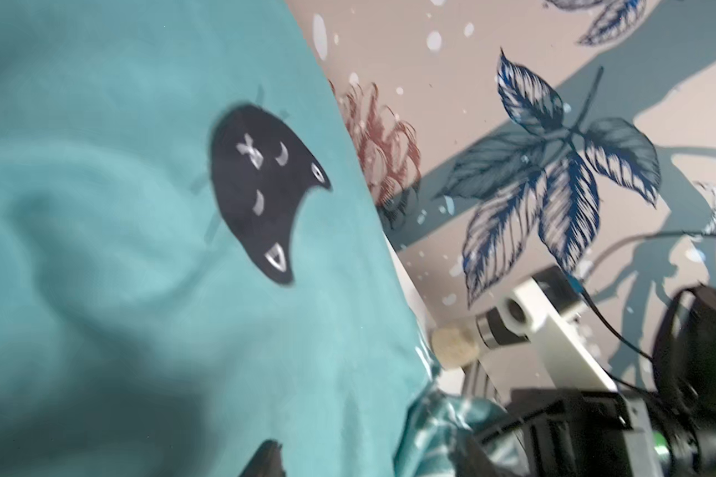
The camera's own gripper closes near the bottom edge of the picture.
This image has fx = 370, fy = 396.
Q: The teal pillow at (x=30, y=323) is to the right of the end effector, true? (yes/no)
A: no
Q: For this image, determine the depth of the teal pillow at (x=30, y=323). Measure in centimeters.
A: approx. 7.8 cm
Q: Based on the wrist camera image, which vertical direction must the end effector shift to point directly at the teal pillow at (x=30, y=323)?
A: up
